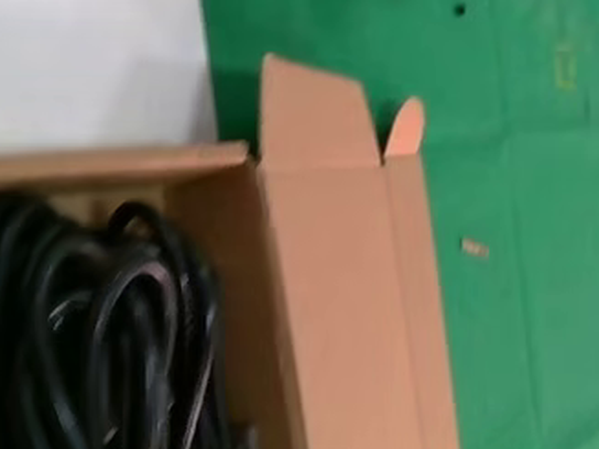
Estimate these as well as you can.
**Is the spot at pixel (x=200, y=356) nearer the camera than the spot at pixel (x=334, y=294) is?
a: Yes
b: No**
a

**What depth does the camera see the spot at pixel (x=174, y=240) at?
a: 5.8 in
b: 9.6 in**
b

**What distance is there between the spot at pixel (x=457, y=424) and the spot at pixel (x=174, y=240)?
a: 12.2 in
b: 3.9 in
c: 6.9 in**
a

**For this image, is the spot at pixel (x=268, y=407) less than 6 in away from the camera?
a: No
b: Yes**
a

**What's the as-the-crow-flies distance from the spot at pixel (x=88, y=68) to the spot at pixel (x=334, y=294)?
a: 3.9 in
b: 6.2 in**
b

